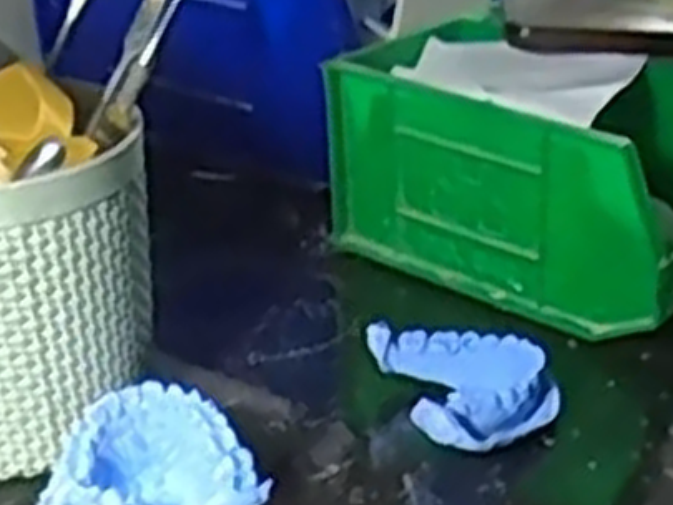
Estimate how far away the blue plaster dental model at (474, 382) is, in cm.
47.2
